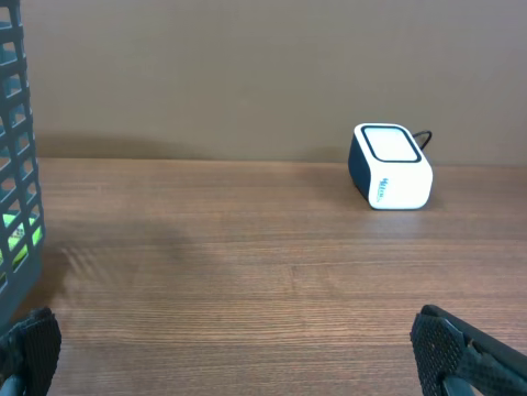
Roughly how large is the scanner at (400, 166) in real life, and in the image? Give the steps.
Physical size ≈ 11.5 cm
Endpoints: (348, 166), (430, 166)
Apparent size = 430 − 348 = 82 px
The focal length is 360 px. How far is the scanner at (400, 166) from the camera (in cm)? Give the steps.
Depth = focal length × physical size / apparent size = 360 × 11.5 / 82 = 50.5 cm
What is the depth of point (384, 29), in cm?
53.7
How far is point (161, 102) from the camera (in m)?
0.587
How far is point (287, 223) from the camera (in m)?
0.458
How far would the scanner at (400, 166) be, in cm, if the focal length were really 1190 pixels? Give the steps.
Depth = focal length × physical size / apparent size = 1190 × 11.5 / 82 = 166.9 cm
